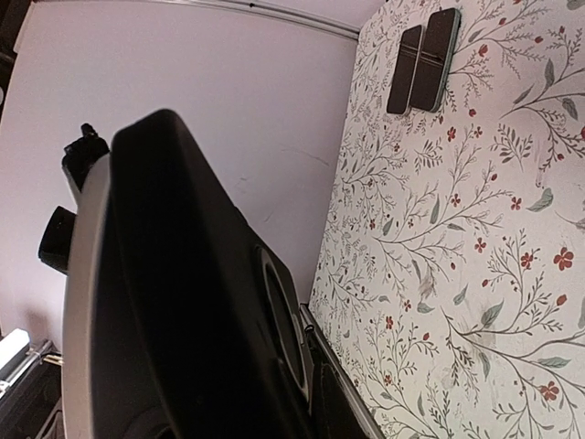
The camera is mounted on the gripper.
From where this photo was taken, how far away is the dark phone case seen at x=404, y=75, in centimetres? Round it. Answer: Looking through the camera, the dark phone case seen at x=404, y=75 is about 42 centimetres away.
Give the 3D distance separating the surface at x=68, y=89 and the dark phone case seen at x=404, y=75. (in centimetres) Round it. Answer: As the crow flies, the surface at x=68, y=89 to the dark phone case seen at x=404, y=75 is 77 centimetres.
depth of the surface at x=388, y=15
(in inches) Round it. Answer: From the lens, the surface at x=388, y=15 is about 20 inches away.
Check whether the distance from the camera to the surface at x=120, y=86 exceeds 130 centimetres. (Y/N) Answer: N
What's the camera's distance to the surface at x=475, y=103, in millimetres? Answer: Along the camera's viewing axis, the surface at x=475, y=103 is 276 millimetres out.
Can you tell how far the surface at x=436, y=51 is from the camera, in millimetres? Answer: In this image, the depth of the surface at x=436, y=51 is roughly 337 millimetres.
